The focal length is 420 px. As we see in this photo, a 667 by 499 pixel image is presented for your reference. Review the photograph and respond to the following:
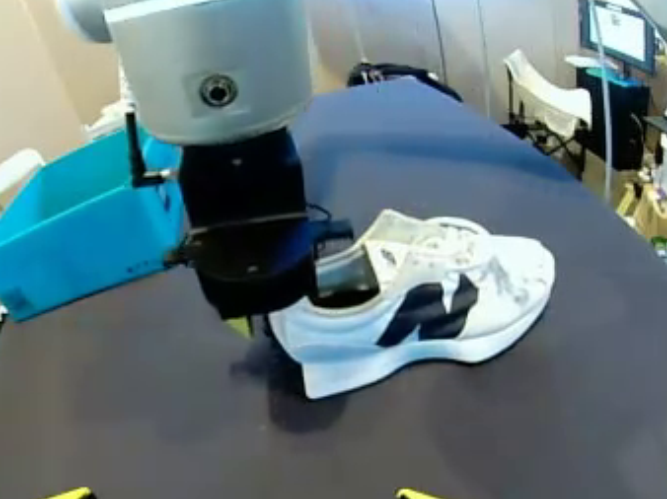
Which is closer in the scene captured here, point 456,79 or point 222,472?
point 222,472

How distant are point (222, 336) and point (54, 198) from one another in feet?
2.028

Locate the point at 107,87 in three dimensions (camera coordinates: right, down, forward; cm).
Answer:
(-133.6, -110.5, 224.0)

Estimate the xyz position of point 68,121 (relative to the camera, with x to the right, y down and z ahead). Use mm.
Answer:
(-1648, -940, 2258)

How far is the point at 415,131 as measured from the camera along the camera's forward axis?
0.804 m

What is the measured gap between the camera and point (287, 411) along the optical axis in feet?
1.134

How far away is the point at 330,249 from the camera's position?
527 mm

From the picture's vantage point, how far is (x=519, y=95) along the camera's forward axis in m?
1.917

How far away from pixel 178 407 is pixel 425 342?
0.240 metres

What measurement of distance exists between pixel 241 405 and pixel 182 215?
1.367 feet

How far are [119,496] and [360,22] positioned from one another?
2.410m

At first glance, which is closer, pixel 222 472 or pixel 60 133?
pixel 222 472

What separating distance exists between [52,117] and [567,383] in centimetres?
286.7

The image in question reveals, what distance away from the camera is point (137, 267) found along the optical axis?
0.541 metres

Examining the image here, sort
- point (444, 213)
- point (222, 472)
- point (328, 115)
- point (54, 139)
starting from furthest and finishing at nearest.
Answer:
point (54, 139), point (328, 115), point (444, 213), point (222, 472)

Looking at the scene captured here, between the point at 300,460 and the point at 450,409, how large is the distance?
0.133m

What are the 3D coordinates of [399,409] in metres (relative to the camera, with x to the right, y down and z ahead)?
(0.060, 0.131, 0.333)

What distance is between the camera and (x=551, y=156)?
2255mm

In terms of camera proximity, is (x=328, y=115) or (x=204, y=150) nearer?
(x=204, y=150)

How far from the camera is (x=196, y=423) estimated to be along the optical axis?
34.4cm

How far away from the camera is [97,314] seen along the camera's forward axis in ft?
1.639

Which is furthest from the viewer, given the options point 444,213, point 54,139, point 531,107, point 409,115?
point 54,139

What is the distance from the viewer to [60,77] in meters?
2.139
